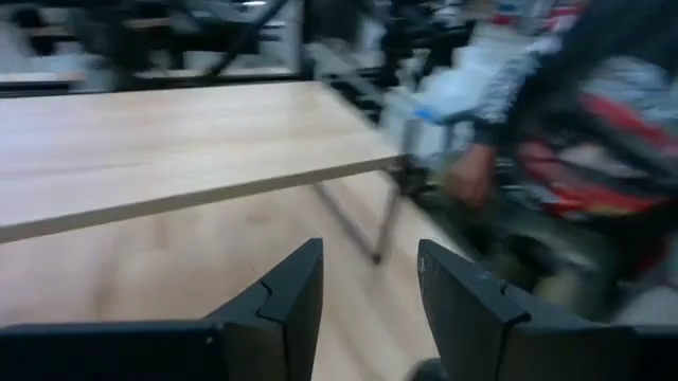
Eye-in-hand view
Work out how far the surface at [37, 213] is from the camera's viewpoint. Roughly is fine.
247 millimetres
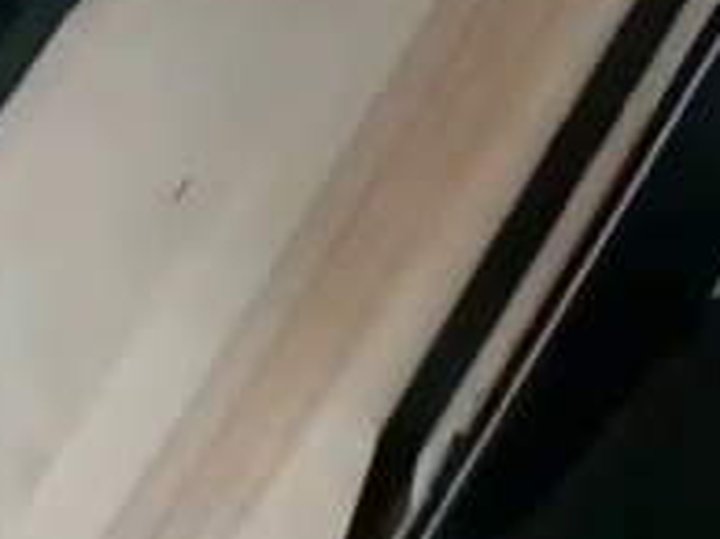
Work out how far the surface at [625, 5] is from the camera's viewpoint. Roughly is fine.
269 millimetres
